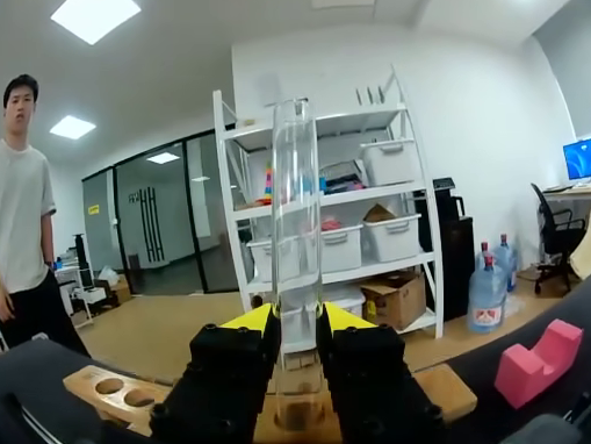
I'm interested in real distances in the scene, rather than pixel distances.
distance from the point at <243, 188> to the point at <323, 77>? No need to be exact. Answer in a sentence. From the point at <243, 188> to the point at <323, 77> it is 1.1 meters.
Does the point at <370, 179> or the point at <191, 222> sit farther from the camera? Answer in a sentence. Between the point at <370, 179> and the point at <191, 222>, the greater distance from the camera belongs to the point at <191, 222>.
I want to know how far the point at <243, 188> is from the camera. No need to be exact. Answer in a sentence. From the viewpoint of this photo, the point at <243, 188> is 1.7 meters away.
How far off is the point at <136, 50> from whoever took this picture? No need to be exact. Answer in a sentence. The camera sees the point at <136, 50> at a depth of 1.5 meters.
